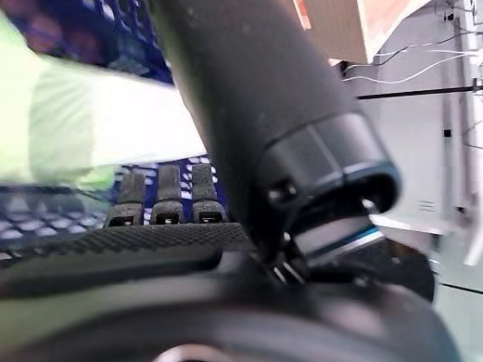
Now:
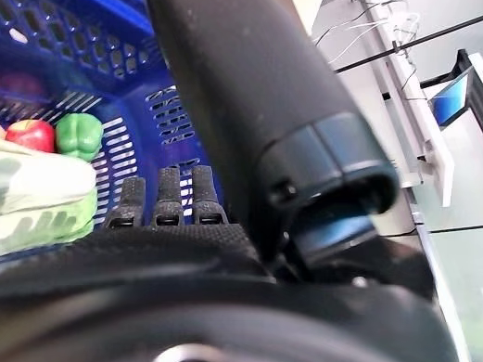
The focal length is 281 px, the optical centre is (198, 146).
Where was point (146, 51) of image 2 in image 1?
hidden
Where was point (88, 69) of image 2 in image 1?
[143, 41]
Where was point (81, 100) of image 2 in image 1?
[130, 66]
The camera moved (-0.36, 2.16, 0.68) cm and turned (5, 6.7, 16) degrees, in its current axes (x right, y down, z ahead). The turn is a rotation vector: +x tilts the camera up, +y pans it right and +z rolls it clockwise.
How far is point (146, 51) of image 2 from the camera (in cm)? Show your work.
Same point in image 1: hidden, so can't triangulate
Estimated depth ≈ 35.4 cm
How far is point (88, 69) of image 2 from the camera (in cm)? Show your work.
Same point in image 1: (143, 41)
Lens distortion: small
Corrected for the turn = (143, 41) rotated by (-5, -6.7, -16) degrees = (86, 88)
Disparity in y = 88 − 69 = 19 px
Pixels from centre = 88 − 146 = -58 px
Depth = (focal length × move down − pixels from centre × move ahead) / disparity = (281 × 2.16 − (-58) × 0.68) / 19 = (606.96 − (-39.44)) / 19 = 646.4 / 19 = 34.0 cm
